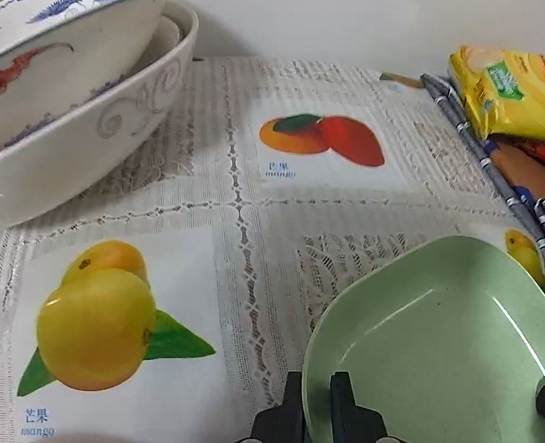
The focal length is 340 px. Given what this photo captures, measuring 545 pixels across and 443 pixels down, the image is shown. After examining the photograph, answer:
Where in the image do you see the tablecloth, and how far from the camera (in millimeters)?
(224, 222), 159 millimeters

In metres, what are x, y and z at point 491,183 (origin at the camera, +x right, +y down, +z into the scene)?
(0.173, -0.040, 0.229)

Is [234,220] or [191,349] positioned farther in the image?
[234,220]

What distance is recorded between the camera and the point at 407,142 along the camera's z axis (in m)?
0.232

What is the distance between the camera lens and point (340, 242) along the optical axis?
163 millimetres

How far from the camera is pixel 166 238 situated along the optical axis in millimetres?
149

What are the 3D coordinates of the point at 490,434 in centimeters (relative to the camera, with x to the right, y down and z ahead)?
(10.1, 9.4, 10.7)

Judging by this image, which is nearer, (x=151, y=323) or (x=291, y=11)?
(x=151, y=323)

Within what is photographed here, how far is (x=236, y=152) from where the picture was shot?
7.52 inches

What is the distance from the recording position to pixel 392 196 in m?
0.191

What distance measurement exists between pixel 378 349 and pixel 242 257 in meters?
0.072

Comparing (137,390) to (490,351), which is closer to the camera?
(137,390)

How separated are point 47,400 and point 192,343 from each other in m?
0.069

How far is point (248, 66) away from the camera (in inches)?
10.34

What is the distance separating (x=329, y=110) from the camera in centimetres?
23.6

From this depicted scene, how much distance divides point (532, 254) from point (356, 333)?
0.517 feet

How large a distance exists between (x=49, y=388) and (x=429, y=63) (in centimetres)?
40.5

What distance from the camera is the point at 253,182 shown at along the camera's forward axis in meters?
0.178

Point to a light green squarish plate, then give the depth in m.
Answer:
[453,355], 0.129 m
